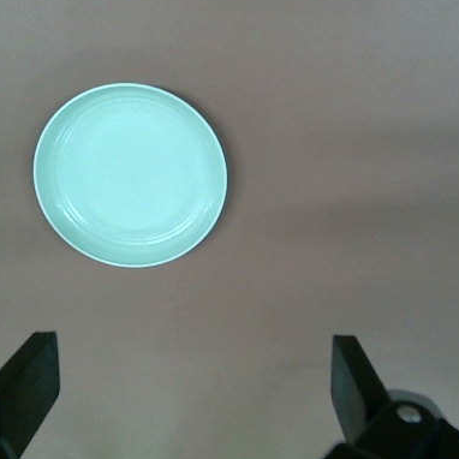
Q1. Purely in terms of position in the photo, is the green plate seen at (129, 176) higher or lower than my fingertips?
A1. higher

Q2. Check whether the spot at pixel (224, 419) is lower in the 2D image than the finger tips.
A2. yes

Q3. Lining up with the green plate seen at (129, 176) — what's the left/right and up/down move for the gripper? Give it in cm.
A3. 9.5 cm to the left; 2.0 cm up

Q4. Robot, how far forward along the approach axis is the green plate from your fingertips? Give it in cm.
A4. 34.4 cm

